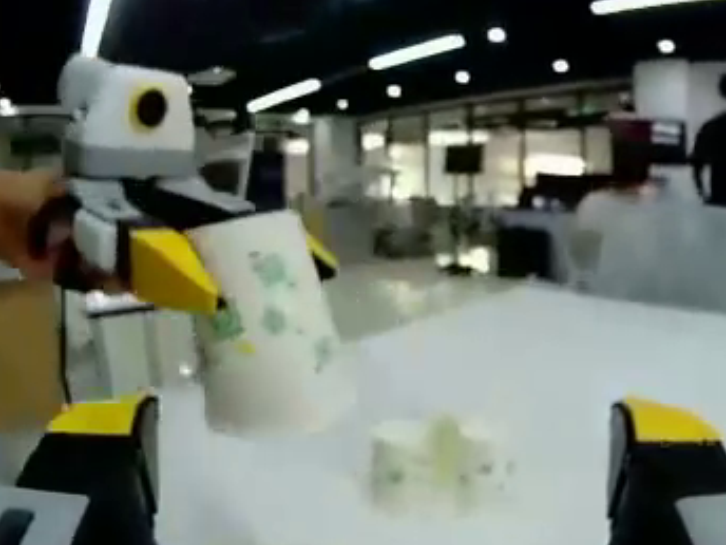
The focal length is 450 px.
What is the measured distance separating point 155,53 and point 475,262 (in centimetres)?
520.5

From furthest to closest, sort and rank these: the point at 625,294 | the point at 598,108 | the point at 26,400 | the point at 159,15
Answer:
the point at 598,108 > the point at 26,400 > the point at 625,294 > the point at 159,15

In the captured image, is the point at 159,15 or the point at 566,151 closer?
the point at 159,15

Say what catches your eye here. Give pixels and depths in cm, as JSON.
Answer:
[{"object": "white table", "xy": [697, 391], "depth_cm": 53.4}]

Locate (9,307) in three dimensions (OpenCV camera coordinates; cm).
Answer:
(-151.3, 21.6, 148.1)

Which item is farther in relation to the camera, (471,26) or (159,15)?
(471,26)

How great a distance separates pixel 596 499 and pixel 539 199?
4983mm

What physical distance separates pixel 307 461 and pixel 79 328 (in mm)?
1993

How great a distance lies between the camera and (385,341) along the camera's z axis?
89.4 cm

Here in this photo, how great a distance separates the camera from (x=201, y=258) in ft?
0.531

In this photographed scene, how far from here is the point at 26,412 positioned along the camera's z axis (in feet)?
5.229

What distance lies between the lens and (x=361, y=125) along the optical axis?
587.8cm

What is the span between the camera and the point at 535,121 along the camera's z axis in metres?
5.373

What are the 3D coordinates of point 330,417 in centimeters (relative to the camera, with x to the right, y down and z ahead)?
(-1.3, 5.7, 16.8)

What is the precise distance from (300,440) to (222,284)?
1.433 ft

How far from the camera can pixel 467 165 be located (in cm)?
499.1

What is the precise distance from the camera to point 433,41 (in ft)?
13.991

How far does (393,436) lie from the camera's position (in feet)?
1.323
